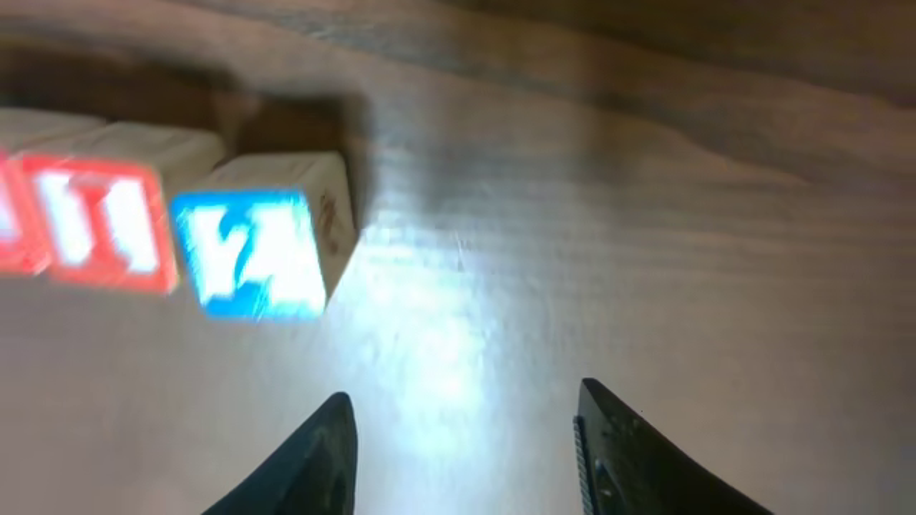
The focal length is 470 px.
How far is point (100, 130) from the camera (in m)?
0.111
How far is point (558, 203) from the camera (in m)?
0.124
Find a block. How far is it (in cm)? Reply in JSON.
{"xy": [262, 219], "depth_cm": 9.7}
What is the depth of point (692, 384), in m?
0.149
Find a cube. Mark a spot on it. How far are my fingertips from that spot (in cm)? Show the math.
Where the fingertips would meet: pixel (452, 425), depth ≈ 9.5 cm
Cube: pixel (100, 172), depth ≈ 9.4 cm
Ahead = object depth − fingertip depth = 9.4 − 9.5 = -0.1 cm
Right of the fingertips ≈ -7.2 cm
Down from the fingertips ≈ -5.2 cm
Distance = √(ahead² + right² + down²) = √((-0.1)² + (-7.2)² + (-5.2)²) = 8.9 cm
